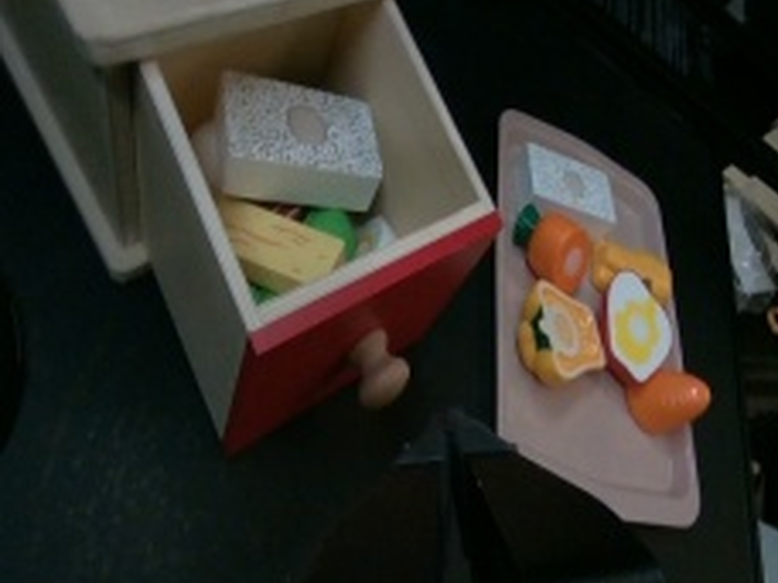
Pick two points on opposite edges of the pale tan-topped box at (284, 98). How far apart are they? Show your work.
Real span ~ 15.8 cm
Endpoints: (77, 203), (406, 38)
Span in the image = sqrt((406 - 77)**2 + (203 - 38)**2) = 368 px
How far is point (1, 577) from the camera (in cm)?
19.4
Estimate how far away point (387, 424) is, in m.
0.28
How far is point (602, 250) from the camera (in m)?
0.38
